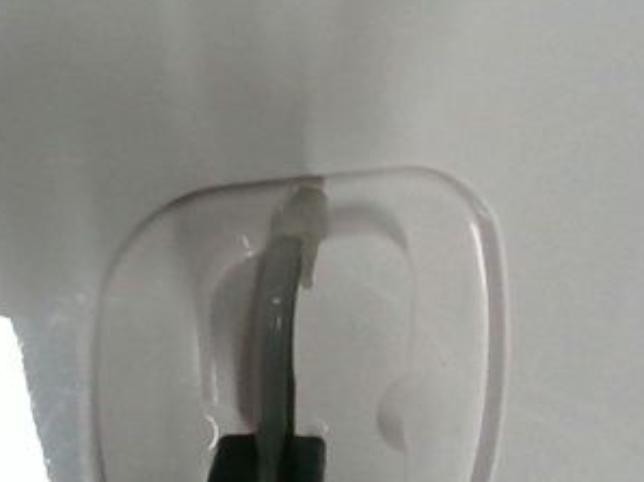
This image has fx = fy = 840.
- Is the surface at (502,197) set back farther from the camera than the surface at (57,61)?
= Yes.
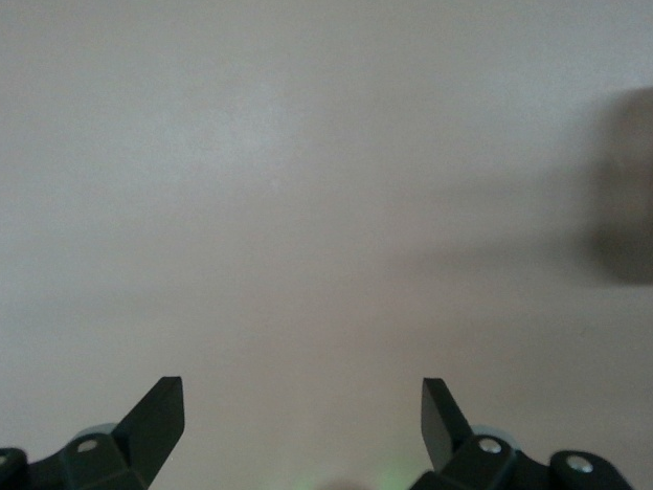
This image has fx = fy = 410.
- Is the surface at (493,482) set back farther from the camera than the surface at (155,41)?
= No.
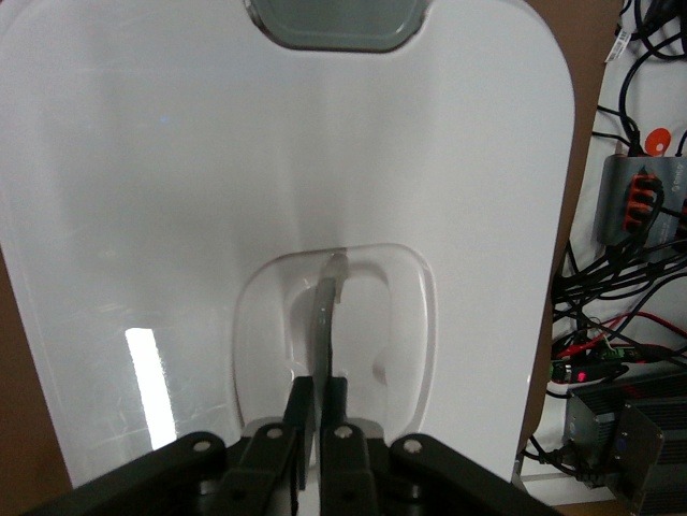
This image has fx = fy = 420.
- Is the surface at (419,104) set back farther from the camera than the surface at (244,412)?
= No.
